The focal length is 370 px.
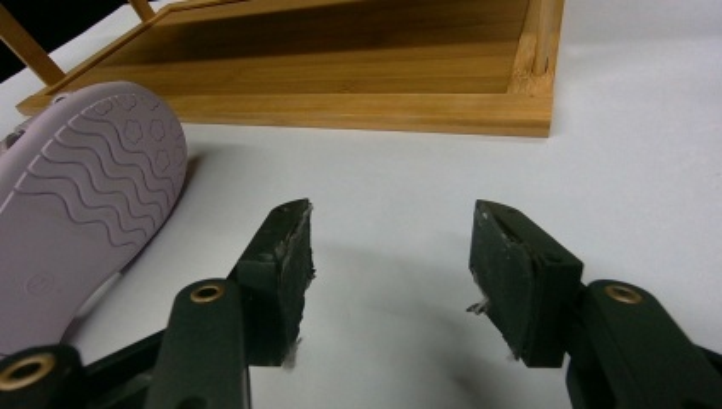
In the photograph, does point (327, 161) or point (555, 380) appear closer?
point (555, 380)

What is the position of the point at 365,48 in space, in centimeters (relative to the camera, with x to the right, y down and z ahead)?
(0.3, -10.8, 25.7)

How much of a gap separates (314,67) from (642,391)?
0.251 metres

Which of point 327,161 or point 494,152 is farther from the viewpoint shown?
point 327,161

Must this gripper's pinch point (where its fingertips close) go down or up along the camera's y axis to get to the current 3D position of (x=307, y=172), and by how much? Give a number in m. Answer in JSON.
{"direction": "up", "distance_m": 0.023}

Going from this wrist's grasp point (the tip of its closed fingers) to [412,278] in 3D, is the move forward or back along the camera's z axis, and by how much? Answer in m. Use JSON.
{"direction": "forward", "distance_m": 0.022}

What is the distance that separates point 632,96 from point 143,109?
0.226m

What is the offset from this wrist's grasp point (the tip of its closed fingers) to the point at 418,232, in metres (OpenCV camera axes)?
(0.014, 0.005, 0.035)

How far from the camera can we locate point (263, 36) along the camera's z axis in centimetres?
32.3

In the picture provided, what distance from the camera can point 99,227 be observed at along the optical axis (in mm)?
155

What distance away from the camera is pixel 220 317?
2.40 inches

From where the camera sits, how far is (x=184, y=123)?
0.261 m

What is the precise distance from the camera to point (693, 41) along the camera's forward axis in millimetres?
181

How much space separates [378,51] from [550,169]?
0.146 metres

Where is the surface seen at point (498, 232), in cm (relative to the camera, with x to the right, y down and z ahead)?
(3.1, 0.6, 8.3)

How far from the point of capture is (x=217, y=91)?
27.4 centimetres

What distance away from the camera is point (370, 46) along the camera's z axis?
0.256 meters

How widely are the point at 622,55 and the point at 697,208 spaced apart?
10.2cm

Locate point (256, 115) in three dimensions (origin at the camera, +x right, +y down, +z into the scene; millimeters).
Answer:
(-64, -55, 227)

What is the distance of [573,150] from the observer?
0.509 feet

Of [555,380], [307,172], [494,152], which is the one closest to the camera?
[555,380]

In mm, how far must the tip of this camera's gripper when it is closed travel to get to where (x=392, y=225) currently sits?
41

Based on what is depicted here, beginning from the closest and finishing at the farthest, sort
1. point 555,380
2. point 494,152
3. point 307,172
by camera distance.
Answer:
point 555,380
point 494,152
point 307,172

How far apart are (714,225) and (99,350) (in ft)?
0.750

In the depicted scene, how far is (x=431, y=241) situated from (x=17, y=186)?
5.87 inches

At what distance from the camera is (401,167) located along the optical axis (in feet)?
0.572

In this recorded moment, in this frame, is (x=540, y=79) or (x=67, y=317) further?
(x=540, y=79)
